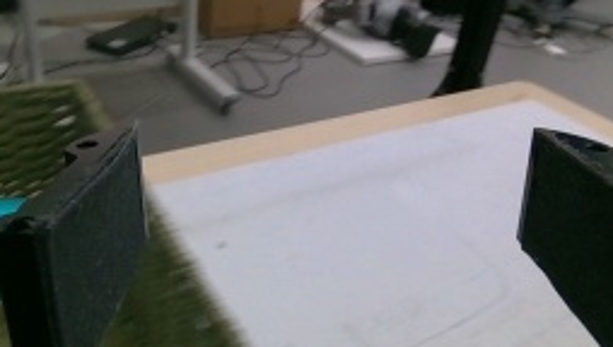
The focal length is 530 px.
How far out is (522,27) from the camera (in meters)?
3.294

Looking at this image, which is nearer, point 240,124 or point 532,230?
point 532,230

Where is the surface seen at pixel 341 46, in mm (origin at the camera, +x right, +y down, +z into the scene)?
(168, -620, 2529)

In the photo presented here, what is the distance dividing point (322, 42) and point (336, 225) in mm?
2291

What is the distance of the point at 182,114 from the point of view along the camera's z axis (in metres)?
1.847

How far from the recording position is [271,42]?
2.550 m

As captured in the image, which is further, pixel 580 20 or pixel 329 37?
pixel 580 20

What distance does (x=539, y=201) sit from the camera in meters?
0.100

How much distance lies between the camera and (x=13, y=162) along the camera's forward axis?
0.346 metres

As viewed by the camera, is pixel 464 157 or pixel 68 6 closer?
pixel 464 157

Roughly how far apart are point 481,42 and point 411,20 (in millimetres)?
1090

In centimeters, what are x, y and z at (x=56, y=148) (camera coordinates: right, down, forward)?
(-17.5, -1.8, 35.7)

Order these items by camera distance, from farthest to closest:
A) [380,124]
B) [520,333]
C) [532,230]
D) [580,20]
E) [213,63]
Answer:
1. [580,20]
2. [213,63]
3. [380,124]
4. [520,333]
5. [532,230]

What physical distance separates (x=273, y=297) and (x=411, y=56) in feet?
7.679

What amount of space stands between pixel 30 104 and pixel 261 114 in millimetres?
1601

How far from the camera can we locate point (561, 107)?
0.722 metres

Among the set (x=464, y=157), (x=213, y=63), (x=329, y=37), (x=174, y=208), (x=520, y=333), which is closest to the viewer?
(x=520, y=333)

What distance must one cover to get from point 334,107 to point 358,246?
1.652m

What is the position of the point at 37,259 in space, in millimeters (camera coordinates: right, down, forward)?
(-33, 10, 63)

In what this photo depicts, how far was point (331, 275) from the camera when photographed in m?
0.399

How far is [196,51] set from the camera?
2339 millimetres

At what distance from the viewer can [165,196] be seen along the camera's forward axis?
450mm

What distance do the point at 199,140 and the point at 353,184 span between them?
129.2 centimetres
